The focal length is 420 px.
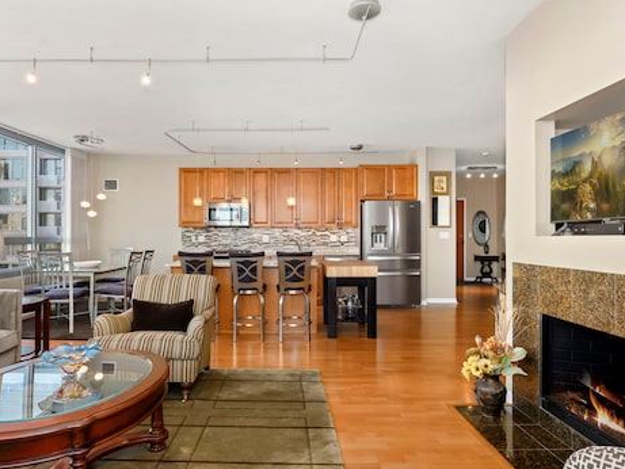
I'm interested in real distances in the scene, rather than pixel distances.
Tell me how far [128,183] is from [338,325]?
15.4ft

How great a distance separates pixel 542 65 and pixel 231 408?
3035mm

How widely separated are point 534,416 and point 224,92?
12.8ft

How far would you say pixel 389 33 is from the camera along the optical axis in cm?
318

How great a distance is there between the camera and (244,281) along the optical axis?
190 inches

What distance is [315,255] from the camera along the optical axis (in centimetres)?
719

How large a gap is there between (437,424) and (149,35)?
11.1 feet

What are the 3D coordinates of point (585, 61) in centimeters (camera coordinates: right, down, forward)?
(148, -94, 245)

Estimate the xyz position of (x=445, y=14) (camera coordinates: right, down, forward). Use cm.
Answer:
(88, -148, 295)

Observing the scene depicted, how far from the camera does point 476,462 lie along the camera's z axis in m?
2.28

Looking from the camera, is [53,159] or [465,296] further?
[465,296]

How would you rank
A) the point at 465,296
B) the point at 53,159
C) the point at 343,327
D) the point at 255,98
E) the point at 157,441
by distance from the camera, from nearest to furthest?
the point at 157,441
the point at 255,98
the point at 343,327
the point at 53,159
the point at 465,296

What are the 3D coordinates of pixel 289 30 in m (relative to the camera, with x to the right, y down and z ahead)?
(-0.18, -1.49, 3.11)

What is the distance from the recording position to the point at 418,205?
23.6 ft

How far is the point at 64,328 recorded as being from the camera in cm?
518

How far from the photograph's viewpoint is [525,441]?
8.24ft

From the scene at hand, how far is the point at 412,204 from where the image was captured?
23.5 ft

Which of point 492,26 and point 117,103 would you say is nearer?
point 492,26

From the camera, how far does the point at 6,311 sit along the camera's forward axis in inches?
128

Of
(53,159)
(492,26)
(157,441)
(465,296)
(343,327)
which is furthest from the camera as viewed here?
(465,296)

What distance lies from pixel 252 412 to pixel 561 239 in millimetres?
2202

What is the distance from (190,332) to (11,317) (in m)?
1.54

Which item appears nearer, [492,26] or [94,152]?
[492,26]
